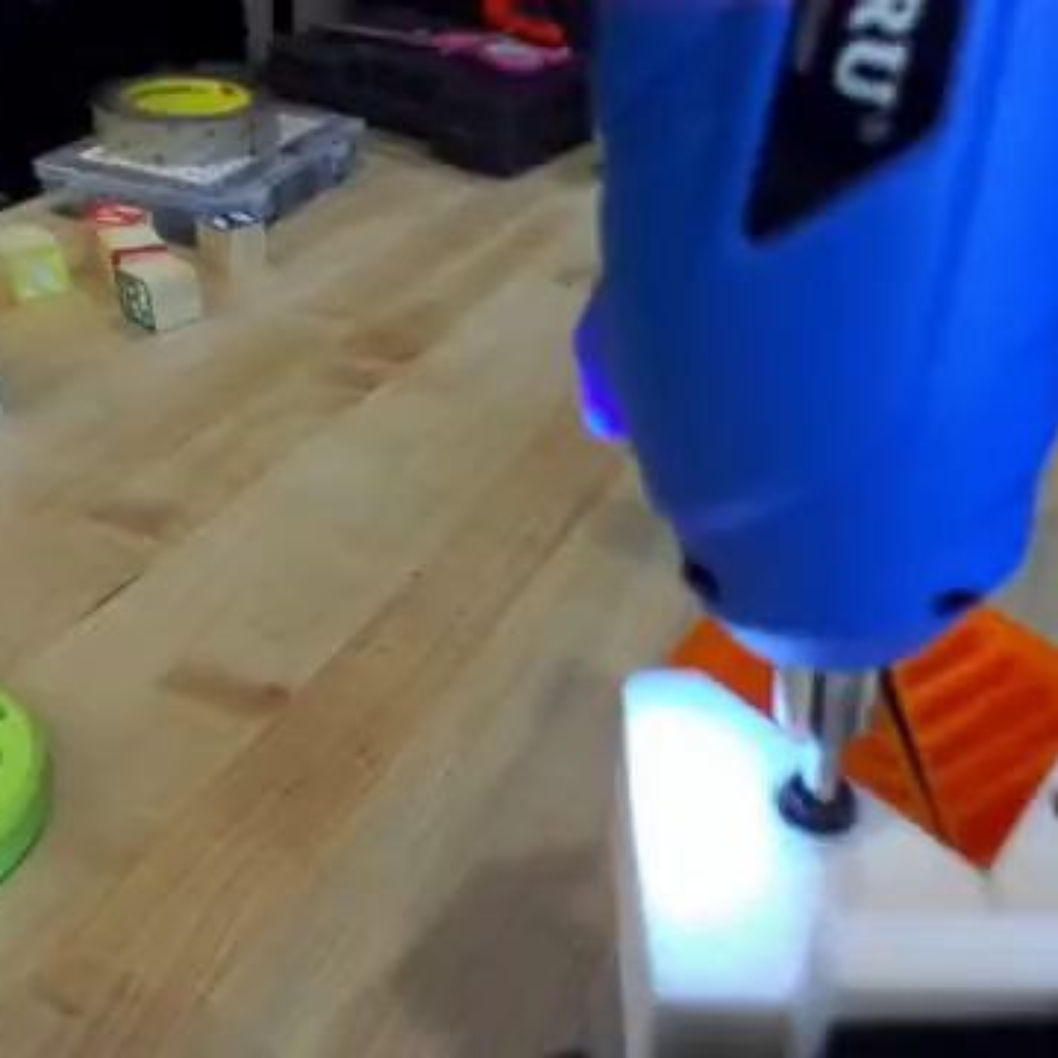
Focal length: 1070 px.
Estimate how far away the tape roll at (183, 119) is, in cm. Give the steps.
Actual span ~ 10.6 cm
Edge pixels: (95, 121), (271, 121)
Span in the image = 271 - 95 = 176 px
Distance from the camera = focal length * actual span / span in the image = 1070 * 10.6 / 176 = 64.4 cm
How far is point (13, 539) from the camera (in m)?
0.430
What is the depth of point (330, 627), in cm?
40.7
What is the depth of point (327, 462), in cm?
49.1
